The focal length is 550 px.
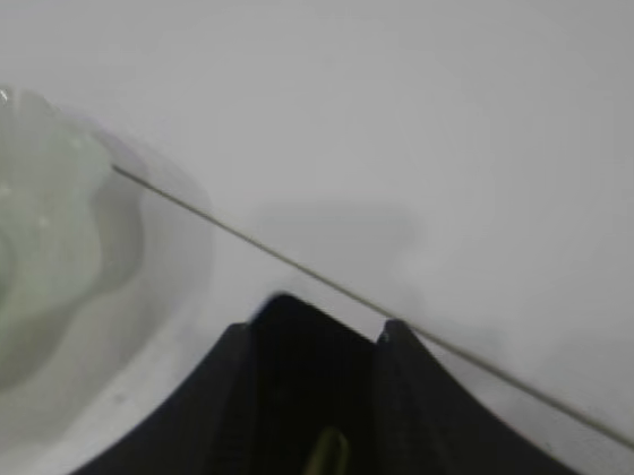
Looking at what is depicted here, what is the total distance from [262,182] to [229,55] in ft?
0.440

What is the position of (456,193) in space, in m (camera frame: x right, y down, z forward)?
(0.086, -0.027, 0.340)

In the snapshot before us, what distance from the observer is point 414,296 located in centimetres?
29.8

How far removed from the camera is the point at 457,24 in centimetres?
44.6

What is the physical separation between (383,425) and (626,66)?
1.332 ft

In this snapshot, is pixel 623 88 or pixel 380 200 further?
pixel 623 88

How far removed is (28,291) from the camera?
11.66 inches

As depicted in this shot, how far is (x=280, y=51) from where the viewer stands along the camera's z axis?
42.7 centimetres

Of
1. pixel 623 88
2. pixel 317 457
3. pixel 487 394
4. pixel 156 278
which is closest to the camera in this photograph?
pixel 317 457

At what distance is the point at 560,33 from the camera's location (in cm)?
43.7

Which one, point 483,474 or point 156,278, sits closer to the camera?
point 483,474

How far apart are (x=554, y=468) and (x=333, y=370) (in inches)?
4.97

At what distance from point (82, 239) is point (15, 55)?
23.8 cm

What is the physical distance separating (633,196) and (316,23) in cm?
26.8

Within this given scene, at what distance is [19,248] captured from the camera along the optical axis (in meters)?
0.313

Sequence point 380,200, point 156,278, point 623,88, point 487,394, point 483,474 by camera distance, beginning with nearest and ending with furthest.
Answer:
point 483,474 → point 487,394 → point 156,278 → point 380,200 → point 623,88

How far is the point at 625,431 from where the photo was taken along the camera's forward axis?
0.257 m

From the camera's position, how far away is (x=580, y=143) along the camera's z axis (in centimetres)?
36.5

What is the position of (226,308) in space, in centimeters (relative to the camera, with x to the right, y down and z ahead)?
(-4.8, 3.7, 29.5)

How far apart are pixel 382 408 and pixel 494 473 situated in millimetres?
47

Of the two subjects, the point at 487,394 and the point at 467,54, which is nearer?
the point at 487,394

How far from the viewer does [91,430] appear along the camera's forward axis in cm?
25.8

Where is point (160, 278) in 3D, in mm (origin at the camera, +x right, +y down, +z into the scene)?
(-86, 23, 306)
